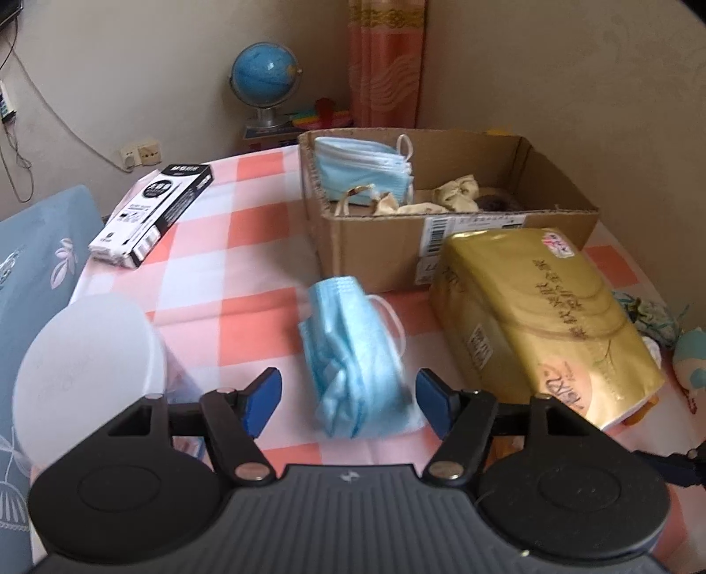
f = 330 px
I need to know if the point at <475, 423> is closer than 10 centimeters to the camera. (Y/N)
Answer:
Y.
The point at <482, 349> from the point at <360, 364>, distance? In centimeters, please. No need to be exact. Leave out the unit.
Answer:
7
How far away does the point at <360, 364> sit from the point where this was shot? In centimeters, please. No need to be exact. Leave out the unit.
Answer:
14
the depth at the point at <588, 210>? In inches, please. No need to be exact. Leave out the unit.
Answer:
8
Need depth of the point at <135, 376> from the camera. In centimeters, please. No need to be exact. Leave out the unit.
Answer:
11
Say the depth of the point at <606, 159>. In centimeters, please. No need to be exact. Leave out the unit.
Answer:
28
